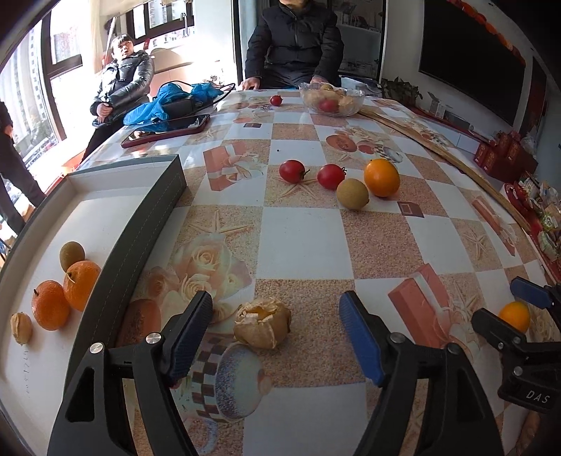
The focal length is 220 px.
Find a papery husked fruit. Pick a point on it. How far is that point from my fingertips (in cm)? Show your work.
Where the fingertips would meet: pixel (275, 295), depth ≈ 13.1 cm
Papery husked fruit: pixel (263, 324), depth ≈ 8.8 cm
Ahead = object depth − fingertip depth = 8.8 − 13.1 = -4.3 cm
Right of the fingertips ≈ -0.5 cm
Down from the fingertips ≈ 0.2 cm
Total distance = √(ahead² + right² + down²) = √((-4.3)² + (-0.5)² + 0.2²) = 4.3 cm
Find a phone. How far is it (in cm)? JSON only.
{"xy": [165, 130], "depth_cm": 29.6}
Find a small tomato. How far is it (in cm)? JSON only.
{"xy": [276, 101], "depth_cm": 35.6}
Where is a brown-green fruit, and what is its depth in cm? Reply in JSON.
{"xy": [352, 194], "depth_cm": 16.0}
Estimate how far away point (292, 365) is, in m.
0.10
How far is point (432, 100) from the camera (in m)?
1.41
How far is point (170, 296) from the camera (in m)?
0.12
